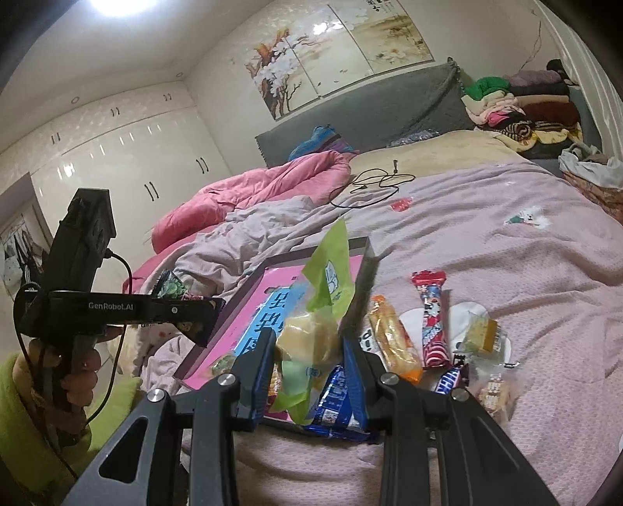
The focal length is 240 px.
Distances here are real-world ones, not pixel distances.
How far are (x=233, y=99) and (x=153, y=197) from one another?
1514 millimetres

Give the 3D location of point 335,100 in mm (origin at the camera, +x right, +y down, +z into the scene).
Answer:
(243, -1563, 1758)

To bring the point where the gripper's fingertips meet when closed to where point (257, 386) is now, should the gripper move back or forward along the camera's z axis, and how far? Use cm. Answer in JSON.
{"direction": "back", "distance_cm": 5.1}

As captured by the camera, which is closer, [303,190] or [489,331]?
[489,331]

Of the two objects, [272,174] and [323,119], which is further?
[323,119]

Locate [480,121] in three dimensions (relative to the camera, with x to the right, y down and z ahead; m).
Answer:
(1.199, -1.056, 1.089)

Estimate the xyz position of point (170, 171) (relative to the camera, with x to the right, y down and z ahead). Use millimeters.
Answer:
(-1554, -1132, 2174)

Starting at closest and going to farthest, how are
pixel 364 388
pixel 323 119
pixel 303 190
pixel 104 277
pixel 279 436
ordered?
1. pixel 364 388
2. pixel 279 436
3. pixel 303 190
4. pixel 104 277
5. pixel 323 119

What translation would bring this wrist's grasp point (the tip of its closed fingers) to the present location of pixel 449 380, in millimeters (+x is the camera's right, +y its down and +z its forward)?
(111, 50, 23)

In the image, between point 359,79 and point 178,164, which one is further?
point 178,164

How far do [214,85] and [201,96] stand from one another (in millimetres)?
277

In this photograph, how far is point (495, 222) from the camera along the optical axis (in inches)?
11.38

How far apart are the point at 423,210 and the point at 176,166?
275.0 cm

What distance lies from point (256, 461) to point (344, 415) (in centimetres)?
10.1

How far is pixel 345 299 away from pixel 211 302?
0.456ft

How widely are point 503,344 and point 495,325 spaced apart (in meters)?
0.023

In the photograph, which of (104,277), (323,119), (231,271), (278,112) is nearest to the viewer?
(231,271)

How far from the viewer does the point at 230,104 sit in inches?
90.33

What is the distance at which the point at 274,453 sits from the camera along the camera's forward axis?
170 mm

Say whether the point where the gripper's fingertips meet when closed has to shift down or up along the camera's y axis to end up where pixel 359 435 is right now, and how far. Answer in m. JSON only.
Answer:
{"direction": "down", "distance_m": 0.094}

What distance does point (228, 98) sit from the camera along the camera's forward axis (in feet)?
7.358

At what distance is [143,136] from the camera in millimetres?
1860

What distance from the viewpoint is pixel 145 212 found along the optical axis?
75.38 inches

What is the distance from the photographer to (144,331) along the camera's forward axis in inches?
16.11

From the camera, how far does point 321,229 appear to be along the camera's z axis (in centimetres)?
58.8

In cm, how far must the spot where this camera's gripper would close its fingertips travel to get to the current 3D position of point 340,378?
8.3

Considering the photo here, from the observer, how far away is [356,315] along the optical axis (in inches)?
11.08
